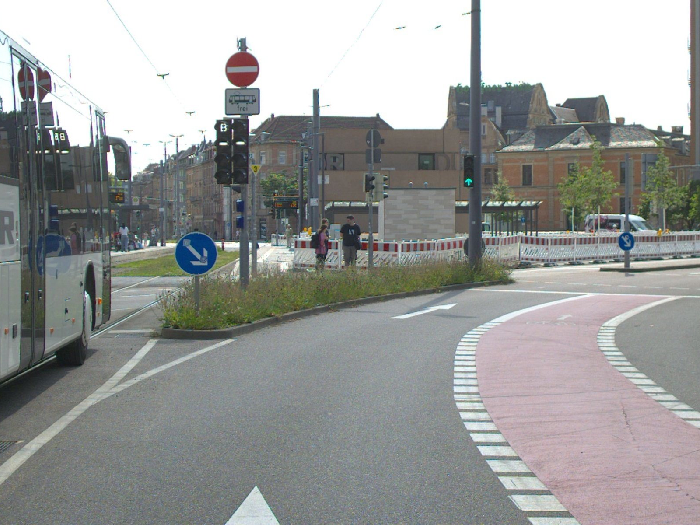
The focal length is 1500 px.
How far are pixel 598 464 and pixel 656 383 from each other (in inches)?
225

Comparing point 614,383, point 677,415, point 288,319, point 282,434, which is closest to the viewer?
point 282,434

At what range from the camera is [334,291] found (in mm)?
27180

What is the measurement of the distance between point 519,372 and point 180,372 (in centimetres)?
376

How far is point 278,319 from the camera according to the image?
74.8 ft

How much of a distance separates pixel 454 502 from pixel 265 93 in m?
17.1

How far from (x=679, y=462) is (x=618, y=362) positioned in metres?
7.74

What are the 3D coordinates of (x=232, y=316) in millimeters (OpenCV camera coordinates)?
(-1658, 761, 21096)

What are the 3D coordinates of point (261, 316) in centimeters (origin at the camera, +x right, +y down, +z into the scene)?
(-128, 79, 2179)

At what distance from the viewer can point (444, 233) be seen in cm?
5676

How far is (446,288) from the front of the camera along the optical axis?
33350 millimetres

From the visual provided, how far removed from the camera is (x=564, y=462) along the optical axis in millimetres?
10287

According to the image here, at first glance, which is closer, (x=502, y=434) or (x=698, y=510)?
(x=698, y=510)

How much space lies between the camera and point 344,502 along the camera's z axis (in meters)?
8.56

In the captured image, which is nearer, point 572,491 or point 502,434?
point 572,491

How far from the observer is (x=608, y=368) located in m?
17.4

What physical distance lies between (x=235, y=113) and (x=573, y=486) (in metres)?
16.3

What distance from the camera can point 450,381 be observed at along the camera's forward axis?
15605mm

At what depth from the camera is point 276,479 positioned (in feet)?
30.7

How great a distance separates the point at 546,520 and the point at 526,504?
1.61ft

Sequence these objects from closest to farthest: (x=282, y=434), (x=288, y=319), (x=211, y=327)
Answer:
1. (x=282, y=434)
2. (x=211, y=327)
3. (x=288, y=319)

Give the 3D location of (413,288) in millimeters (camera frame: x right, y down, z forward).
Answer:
(1334, 554, 31426)

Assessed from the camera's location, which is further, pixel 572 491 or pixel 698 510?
pixel 572 491
